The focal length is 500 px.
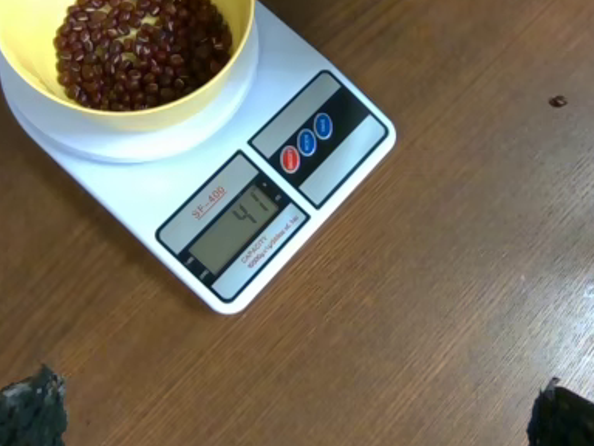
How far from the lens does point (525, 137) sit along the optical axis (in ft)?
1.078

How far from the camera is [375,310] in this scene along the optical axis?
29.2cm

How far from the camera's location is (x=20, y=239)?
0.937ft

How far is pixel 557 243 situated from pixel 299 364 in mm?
179

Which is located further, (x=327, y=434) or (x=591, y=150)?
(x=591, y=150)

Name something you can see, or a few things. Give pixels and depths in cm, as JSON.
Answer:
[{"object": "single stray bean", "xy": [557, 102], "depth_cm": 33.7}, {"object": "scale", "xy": [238, 229], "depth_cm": 27.8}, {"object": "bowl", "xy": [127, 45], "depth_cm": 27.2}]

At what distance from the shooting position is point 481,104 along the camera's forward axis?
1.089 ft

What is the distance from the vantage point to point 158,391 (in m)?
0.271

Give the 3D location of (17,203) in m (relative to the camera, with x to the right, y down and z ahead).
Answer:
(-0.161, -0.011, 0.290)

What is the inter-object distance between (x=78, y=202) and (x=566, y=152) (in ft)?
1.017

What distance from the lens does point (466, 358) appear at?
0.950 feet

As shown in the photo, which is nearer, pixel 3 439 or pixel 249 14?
pixel 3 439

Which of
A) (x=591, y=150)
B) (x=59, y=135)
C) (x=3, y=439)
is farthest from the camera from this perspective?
(x=591, y=150)

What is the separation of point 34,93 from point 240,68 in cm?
10.6

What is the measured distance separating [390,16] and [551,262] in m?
0.194

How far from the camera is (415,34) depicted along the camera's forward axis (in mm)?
341

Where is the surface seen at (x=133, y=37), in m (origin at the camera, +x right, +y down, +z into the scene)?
(-0.088, -0.100, 0.275)

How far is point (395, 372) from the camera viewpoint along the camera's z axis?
0.284 m
